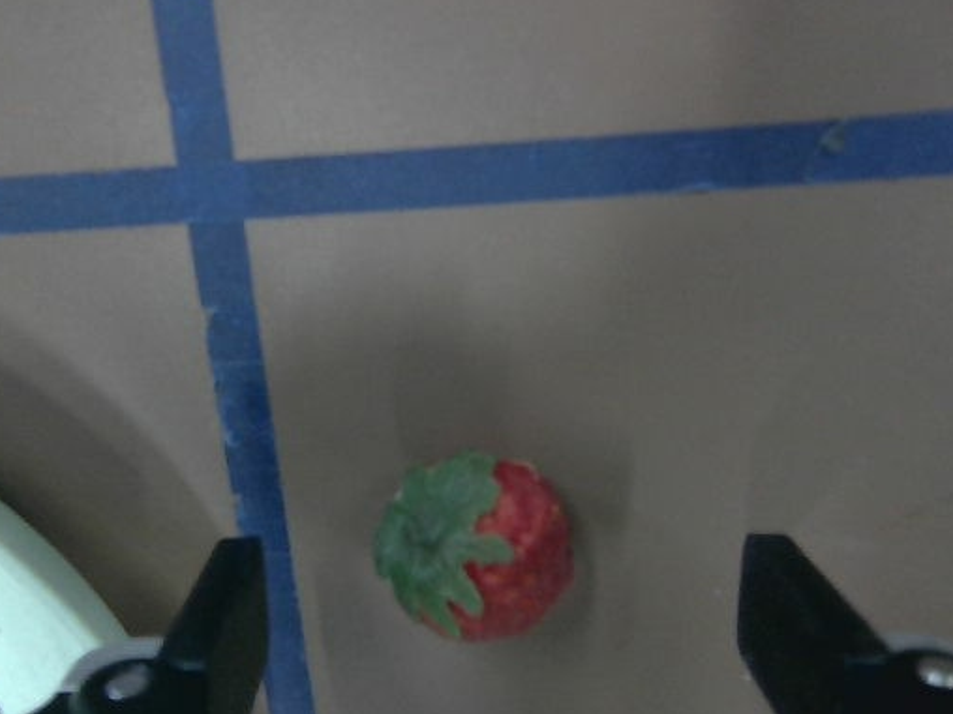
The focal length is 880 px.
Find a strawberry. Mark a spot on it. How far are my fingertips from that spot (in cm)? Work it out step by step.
Where the fingertips would meet: pixel (502, 574), depth ≈ 15.9 cm
Strawberry: pixel (471, 542), depth ≈ 13.5 cm
Forward = object depth − fingertip depth = 13.5 − 15.9 = -2.4 cm
Right of the fingertips ≈ -0.6 cm
Down from the fingertips ≈ -1.1 cm
Distance = √(forward² + right² + down²) = √((-2.4)² + (-0.6)² + (-1.1)²) = 2.7 cm
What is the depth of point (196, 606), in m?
0.123
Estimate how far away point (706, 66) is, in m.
0.133
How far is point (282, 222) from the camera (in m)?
0.146
